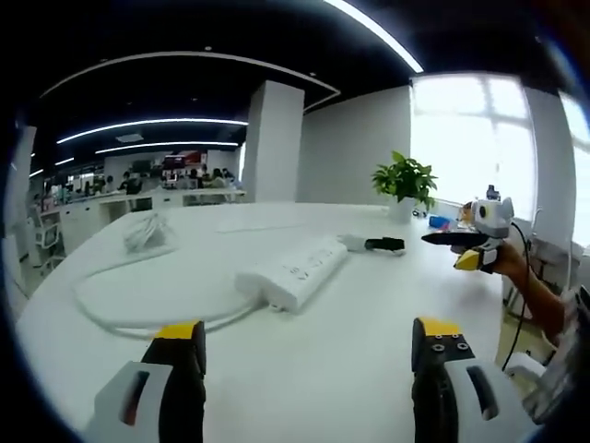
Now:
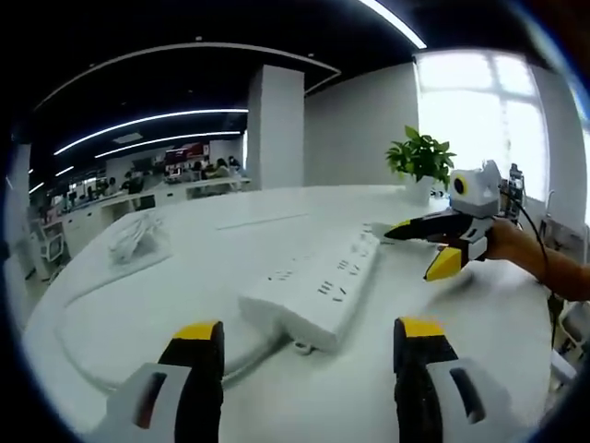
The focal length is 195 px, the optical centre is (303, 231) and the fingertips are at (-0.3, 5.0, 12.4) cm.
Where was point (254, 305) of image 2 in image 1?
[247, 277]
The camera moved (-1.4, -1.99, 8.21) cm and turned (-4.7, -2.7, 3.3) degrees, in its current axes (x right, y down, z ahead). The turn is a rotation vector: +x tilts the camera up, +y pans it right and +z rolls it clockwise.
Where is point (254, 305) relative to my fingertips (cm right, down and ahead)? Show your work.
Match in image 1: (247, 277)
Lens distortion: small
Without the rotation = (247, 277) rotated by (4.7, 2.7, -3.3) degrees = (260, 263)
Disparity in y = 263 − 305 = -42 px
Pixels from centre = 263 − 231 = 32 px
Depth = (focal length × move down − pixels from centre × move ahead) ÷ disparity = (195 × (-1.99) − 32 × 8.21) ÷ (-42) = (-388.05 − 262.72) ÷ (-42) = -650.77 ÷ (-42) = 15.5 cm
Right of the camera ≈ -4.2 cm
Down from the camera ≈ 6.3 cm
Offset = (right, down, depth) − fingertips = (-4.2, 6.3, 15.5) − (-0.3, 5.0, 12.4) = (-3.9, 1.3, 3.1) cm
Between the fingers? no
